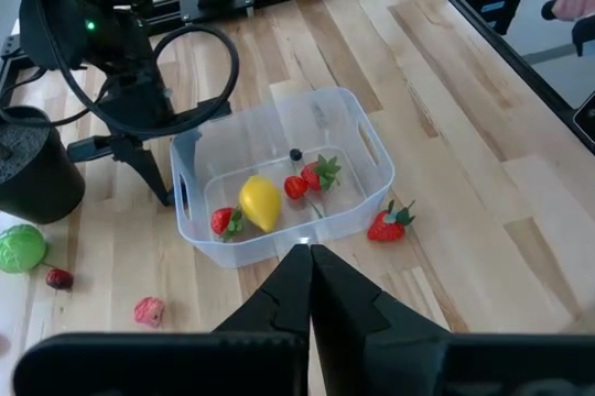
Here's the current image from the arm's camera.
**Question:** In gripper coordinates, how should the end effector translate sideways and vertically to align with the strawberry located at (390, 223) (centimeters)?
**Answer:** Right by 9.4 cm, down by 8.4 cm.

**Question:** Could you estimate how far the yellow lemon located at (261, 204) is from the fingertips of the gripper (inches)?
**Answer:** 9.9 in.

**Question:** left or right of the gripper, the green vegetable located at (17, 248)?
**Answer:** Left.

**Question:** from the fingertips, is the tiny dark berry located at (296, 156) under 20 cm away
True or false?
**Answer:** False.

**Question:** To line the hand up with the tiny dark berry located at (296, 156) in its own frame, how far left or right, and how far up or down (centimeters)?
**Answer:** Right by 0.5 cm, down by 3.7 cm.

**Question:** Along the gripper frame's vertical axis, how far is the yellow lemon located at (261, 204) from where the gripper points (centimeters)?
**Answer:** Down by 6.9 cm.

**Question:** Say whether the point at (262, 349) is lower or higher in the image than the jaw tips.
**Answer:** Lower.

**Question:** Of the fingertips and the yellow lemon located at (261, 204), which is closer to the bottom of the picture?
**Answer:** The fingertips.

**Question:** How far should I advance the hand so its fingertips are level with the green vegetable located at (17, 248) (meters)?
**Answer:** 0.230 m.

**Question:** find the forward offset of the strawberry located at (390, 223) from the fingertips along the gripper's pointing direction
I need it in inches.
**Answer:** 8.8 in.

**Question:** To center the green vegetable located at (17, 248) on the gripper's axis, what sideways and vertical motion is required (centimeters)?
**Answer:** Left by 28.7 cm, down by 11.5 cm.

